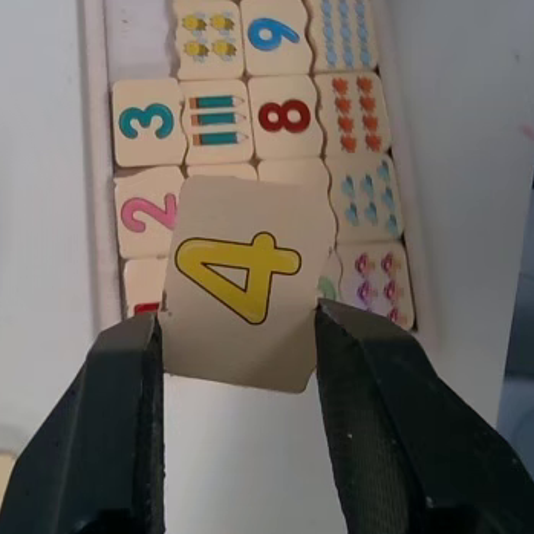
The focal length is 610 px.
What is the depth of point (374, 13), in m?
0.256
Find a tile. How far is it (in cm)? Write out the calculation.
Pixel: (147, 133)
Opposite edges: (147, 80), (150, 166)
Size in the image = √((150 - 147)² + (166 - 80)²) = 86 px
Real size ≈ 3.5 cm
Depth = focal length × real size / size in the image = 610 × 3.5 / 86 = 24.8 cm
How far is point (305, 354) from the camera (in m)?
0.100
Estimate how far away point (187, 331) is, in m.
0.100
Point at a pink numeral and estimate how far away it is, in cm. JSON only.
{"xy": [135, 205], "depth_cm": 22.9}
